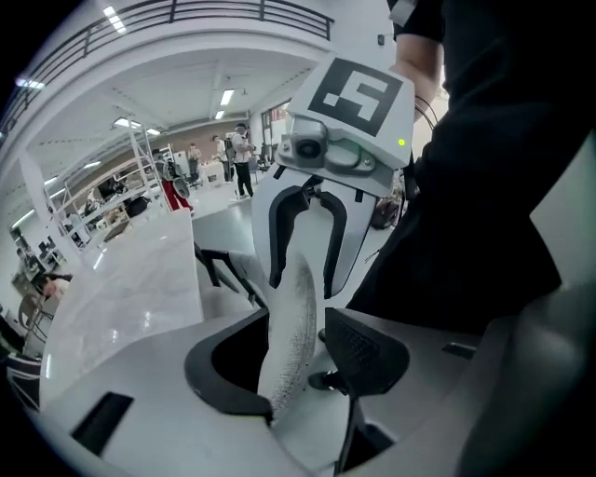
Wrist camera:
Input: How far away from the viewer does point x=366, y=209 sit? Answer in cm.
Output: 11.8 centimeters
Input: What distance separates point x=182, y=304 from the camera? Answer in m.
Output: 0.191 meters
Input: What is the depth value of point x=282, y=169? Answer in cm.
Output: 12.1 centimeters
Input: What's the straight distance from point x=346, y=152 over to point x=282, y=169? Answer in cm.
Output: 5.9 centimeters
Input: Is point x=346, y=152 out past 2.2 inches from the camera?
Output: yes
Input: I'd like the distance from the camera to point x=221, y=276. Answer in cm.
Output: 79.9 centimeters
